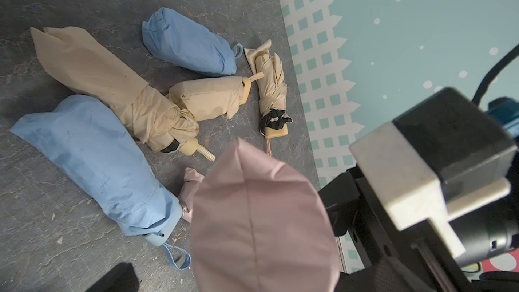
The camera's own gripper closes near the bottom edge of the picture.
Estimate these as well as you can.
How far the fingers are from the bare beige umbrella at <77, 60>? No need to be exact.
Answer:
25 cm
